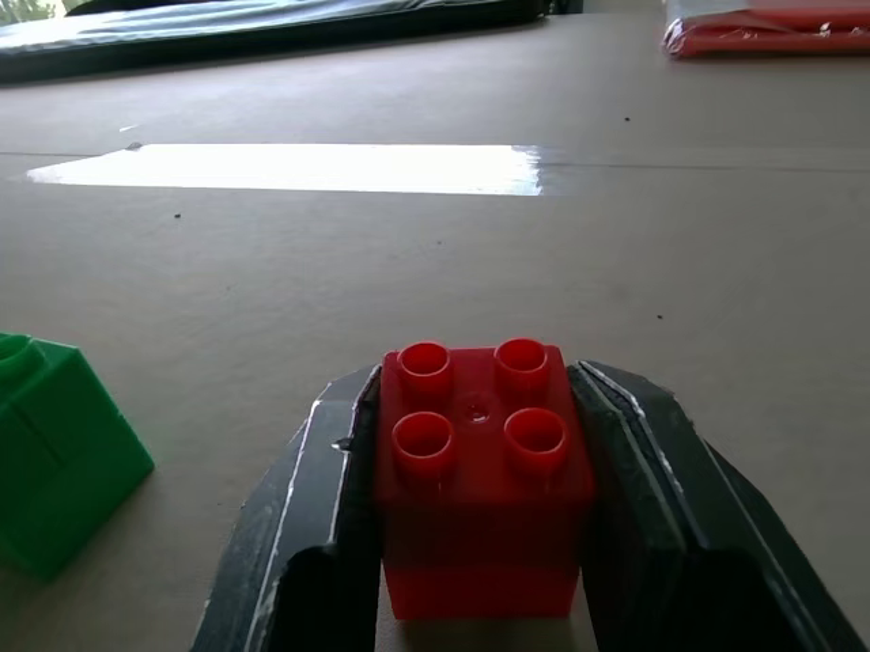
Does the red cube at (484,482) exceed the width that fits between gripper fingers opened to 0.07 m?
no
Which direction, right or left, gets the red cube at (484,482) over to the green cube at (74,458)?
left
